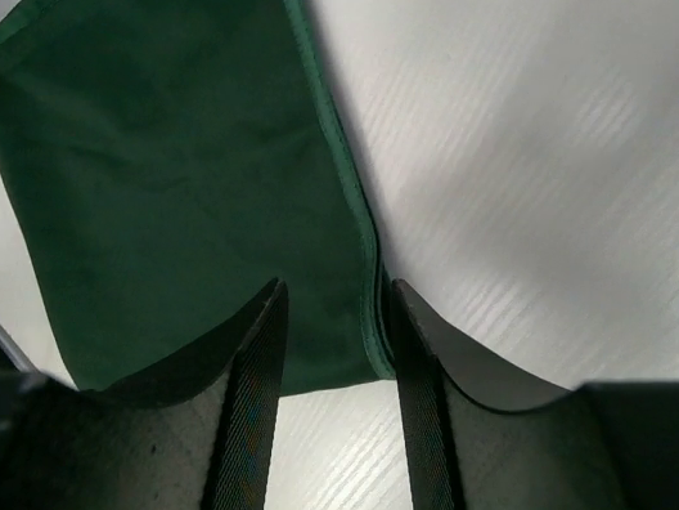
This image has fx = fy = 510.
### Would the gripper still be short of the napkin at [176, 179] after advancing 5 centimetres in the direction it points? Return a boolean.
true

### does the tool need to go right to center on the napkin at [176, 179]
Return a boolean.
false

